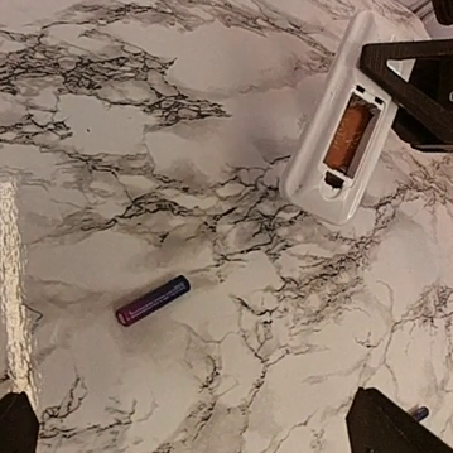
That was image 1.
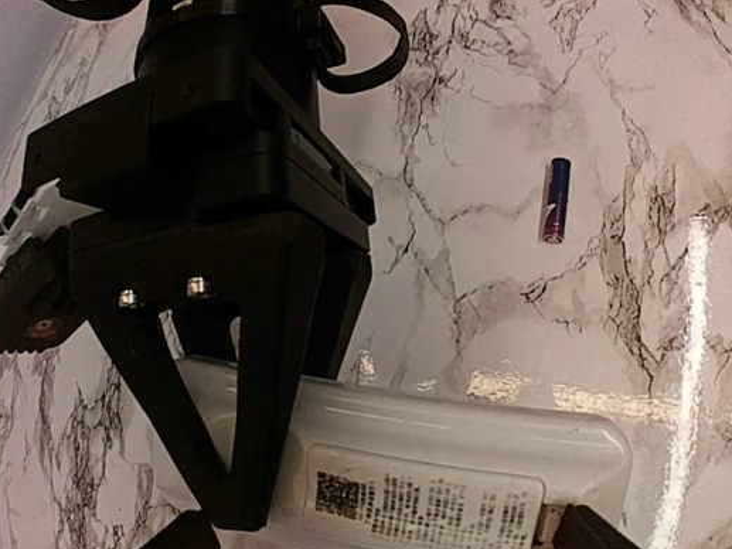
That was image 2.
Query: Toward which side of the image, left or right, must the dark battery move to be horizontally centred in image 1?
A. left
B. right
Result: B
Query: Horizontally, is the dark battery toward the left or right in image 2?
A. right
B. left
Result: A
